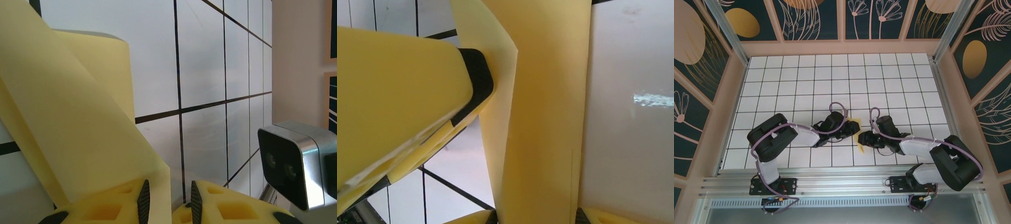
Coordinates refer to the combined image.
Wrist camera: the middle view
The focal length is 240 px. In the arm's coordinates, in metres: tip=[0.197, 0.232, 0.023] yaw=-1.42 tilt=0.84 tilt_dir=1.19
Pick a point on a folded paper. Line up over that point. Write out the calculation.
Folded paper: at (537, 135)
Spot straight below the gripper: (540, 219)
Gap right in the image ≈ 0.002 m
Gap up in the image ≈ 0.033 m
Image right, in the arm's axes = (cos(yaw), sin(yaw)) = (cos(-1.42), sin(-1.42)) = (0.150, -0.989)
Image up, in the arm's axes = (-sin(yaw), cos(yaw)) = (0.989, 0.150)
Move = gap right · image right + gap up · image up = 0.002 · (0.150, -0.989) + 0.033 · (0.989, 0.150) = (0.033, 0.003) m
Target = tip + move = (0.197, 0.232) + (0.033, 0.003) = (0.230, 0.235) m
Length of the move = √(0.033² + 0.003²) = 0.033 m
Lined up already (within 0.02 m)? 0.033 ≥ 0.02, so no
